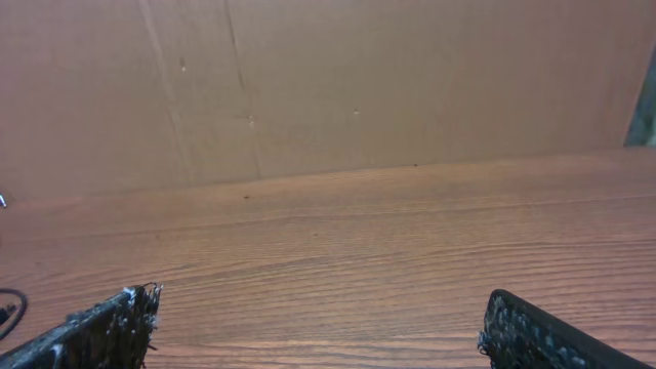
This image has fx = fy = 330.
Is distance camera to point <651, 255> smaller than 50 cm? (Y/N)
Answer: Y
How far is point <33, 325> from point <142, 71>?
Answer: 42.0 cm
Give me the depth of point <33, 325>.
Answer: 36.3 cm
